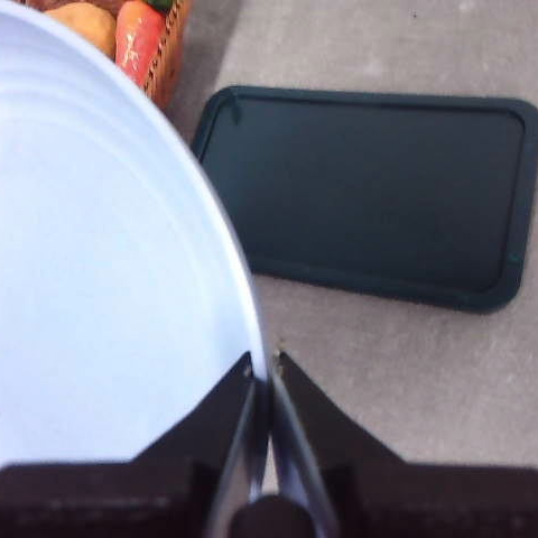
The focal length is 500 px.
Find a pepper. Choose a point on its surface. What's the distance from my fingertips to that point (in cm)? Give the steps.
Where the fingertips would meet: at (268, 388), depth ~ 12.3 cm
Pepper: at (139, 22), depth ~ 41.3 cm
Forward = object depth - fingertip depth = 41.3 - 12.3 = 29.0 cm
Right of the fingertips ~ -10.3 cm
Down from the fingertips ~ -22.9 cm
Distance = sqrt(forward**2 + right**2 + down**2) = sqrt(29.0**2 + (-10.3)**2 + (-22.9)**2) = 38.4 cm
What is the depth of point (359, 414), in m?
0.336
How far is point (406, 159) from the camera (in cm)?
38.3
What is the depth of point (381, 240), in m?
0.368
